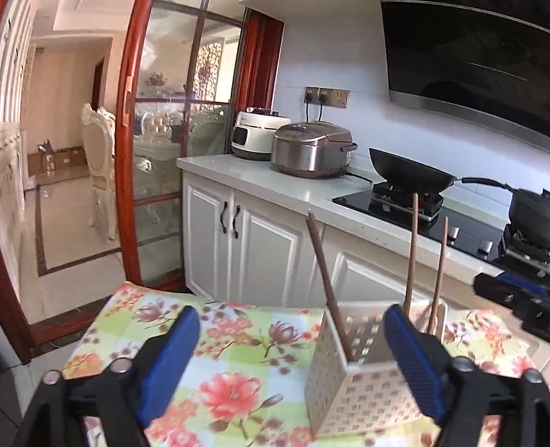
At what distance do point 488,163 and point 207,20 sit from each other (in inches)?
58.15

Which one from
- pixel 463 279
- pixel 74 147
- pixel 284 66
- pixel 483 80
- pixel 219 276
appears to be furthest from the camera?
pixel 74 147

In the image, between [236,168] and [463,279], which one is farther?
[236,168]

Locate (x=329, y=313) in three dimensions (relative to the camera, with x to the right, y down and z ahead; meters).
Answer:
(0.049, 0.081, 0.237)

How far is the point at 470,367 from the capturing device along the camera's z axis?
6.6cm

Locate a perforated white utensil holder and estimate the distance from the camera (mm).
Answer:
(360, 386), 188 mm

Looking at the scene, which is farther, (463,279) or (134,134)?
(134,134)

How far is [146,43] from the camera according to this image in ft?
3.140

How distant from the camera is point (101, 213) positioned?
227.5 centimetres

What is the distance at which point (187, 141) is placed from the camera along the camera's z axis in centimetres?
136.2

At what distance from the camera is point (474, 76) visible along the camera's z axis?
65.1 centimetres

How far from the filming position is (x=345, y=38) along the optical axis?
1106 millimetres

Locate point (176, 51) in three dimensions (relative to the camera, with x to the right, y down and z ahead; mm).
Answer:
(-492, -843, 1095)

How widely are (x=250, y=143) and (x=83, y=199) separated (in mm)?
2783

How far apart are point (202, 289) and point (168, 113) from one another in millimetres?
892

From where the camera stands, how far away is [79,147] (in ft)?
14.051

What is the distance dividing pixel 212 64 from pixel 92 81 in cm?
475.2

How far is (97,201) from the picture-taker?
2.212 metres

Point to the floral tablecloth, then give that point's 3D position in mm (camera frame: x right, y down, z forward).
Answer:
[227, 395], at (-61, 207, 284)
